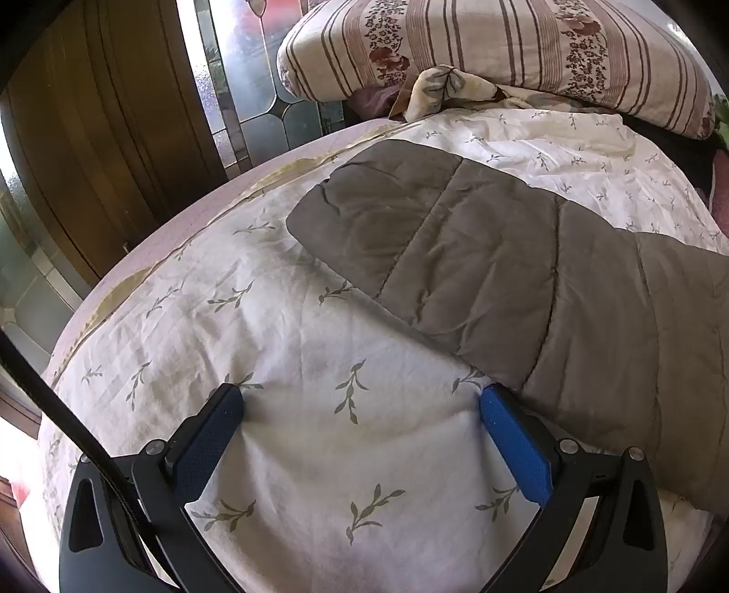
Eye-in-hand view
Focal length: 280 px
* **point [362, 510] distance to camera:** 7.8 centimeters
* **point [443, 407] z-depth:** 10.1 centimeters
* **point [407, 432] range from camera:** 9.5 centimeters
* **range to point [277, 335]:** 12.2 centimeters
* **less depth (point [226, 438] vs point [470, 268]):** Point [226, 438]
* **point [254, 191] depth estimate:** 19.7 centimeters
* **distance point [362, 510] to point [470, 268]:** 10.8 centimeters
